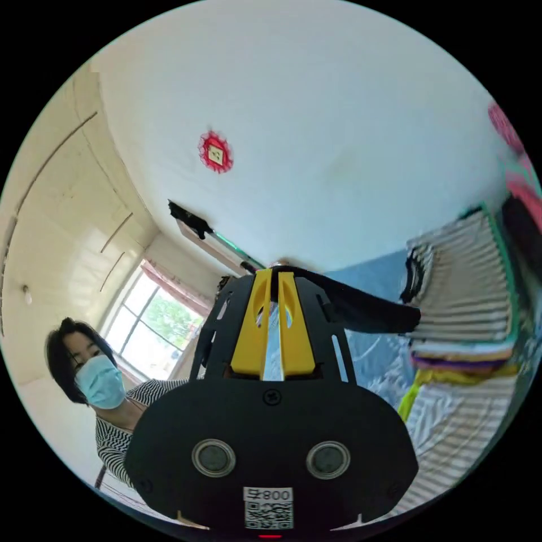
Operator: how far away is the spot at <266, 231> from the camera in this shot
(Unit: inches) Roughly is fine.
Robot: approximately 52 in
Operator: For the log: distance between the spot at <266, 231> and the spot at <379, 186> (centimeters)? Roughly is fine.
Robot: approximately 93 cm
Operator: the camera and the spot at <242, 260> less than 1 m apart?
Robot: no
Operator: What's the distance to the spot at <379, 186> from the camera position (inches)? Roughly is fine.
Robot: approximately 21 in
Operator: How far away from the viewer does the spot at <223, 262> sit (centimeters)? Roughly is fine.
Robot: approximately 296 cm
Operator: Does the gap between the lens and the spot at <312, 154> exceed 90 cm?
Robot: no
